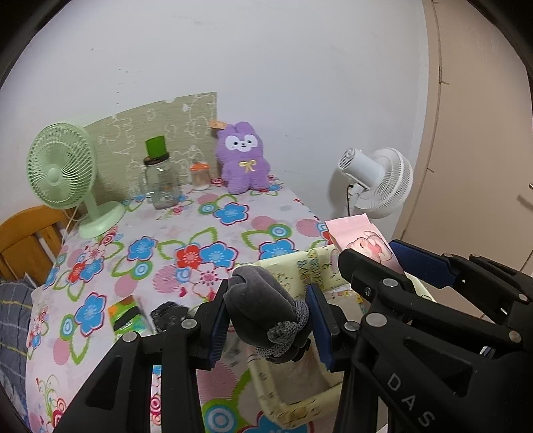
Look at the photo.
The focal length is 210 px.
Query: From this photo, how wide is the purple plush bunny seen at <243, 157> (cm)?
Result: I'd put it at 12.3 cm.
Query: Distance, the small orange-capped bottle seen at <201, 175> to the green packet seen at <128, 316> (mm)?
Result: Close to 425 mm.
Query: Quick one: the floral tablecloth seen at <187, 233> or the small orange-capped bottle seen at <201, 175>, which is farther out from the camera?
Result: The small orange-capped bottle is more distant.
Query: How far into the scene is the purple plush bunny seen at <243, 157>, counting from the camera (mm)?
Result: Depth: 519 mm.
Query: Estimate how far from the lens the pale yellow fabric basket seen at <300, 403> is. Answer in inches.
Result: Looks like 4.3 in.
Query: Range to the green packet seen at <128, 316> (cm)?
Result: About 22.5 cm from the camera.
